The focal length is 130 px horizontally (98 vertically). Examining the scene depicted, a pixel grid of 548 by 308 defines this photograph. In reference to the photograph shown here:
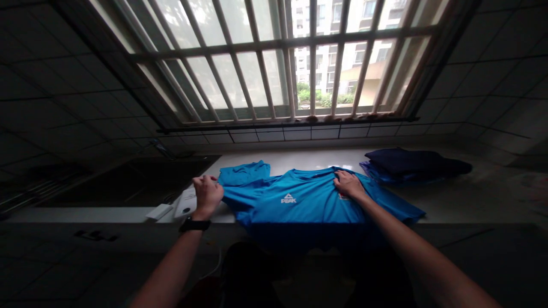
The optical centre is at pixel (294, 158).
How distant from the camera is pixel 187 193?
1.571 ft

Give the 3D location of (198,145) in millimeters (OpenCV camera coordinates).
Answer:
(-564, -99, 788)

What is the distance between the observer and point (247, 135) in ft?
2.46

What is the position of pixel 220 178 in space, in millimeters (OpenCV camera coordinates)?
(-292, 108, 530)

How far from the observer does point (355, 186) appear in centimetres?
44.4

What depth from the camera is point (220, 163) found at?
2.312 ft

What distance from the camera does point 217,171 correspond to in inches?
25.11

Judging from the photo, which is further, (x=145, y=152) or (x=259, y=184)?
(x=145, y=152)

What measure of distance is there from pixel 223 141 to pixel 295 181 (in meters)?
0.54

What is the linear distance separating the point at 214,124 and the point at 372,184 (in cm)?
82.8

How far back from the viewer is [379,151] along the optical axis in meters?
0.53

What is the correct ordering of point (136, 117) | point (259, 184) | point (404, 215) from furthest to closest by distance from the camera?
point (136, 117) → point (259, 184) → point (404, 215)

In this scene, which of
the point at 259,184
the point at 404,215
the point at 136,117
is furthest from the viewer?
the point at 136,117

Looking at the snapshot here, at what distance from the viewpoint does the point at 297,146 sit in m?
0.78

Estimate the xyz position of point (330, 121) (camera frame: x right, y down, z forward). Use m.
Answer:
(0.179, -0.243, 0.672)

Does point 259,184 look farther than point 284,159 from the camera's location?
No

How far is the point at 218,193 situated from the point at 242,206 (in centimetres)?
9.8

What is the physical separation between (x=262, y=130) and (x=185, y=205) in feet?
1.73

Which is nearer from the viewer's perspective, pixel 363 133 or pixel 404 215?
pixel 404 215

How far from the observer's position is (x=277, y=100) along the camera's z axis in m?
0.74

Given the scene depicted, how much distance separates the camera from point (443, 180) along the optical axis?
0.47 m

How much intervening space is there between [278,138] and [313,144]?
0.676 ft

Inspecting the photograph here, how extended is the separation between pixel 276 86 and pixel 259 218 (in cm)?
78.6
